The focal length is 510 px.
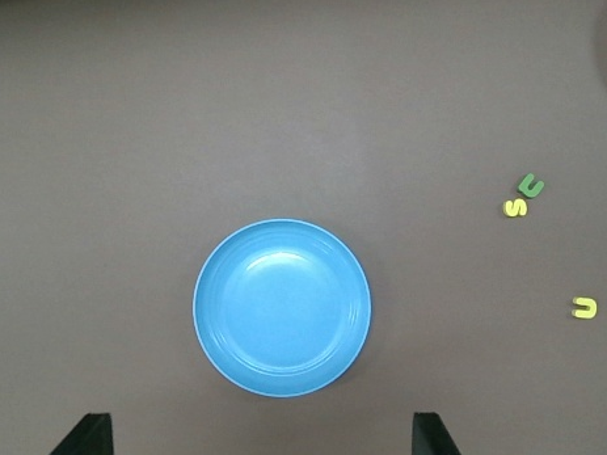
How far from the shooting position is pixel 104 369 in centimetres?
58.2

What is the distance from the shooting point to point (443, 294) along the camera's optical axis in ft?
1.931

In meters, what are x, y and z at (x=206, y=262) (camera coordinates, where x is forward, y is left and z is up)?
(0.560, 0.107, -0.039)

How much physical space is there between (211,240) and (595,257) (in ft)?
1.467

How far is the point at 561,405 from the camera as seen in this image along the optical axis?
1.914 ft

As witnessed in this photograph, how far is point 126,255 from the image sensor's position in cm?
58.8

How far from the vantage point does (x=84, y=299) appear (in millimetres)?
586

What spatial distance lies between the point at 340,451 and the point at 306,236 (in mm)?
250

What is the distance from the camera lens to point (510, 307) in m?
0.588

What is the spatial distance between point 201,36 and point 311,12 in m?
0.133

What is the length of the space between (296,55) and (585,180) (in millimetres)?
368

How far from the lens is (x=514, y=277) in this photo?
1.935ft

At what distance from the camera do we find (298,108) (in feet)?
1.958

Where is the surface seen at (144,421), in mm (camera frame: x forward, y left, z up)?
(580, 183, -224)

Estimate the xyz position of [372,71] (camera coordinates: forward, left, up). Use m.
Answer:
(0.599, -0.081, 0.183)

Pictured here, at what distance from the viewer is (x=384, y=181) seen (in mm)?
594

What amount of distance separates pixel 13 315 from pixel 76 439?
53.6 centimetres

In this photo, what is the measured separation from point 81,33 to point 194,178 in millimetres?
222
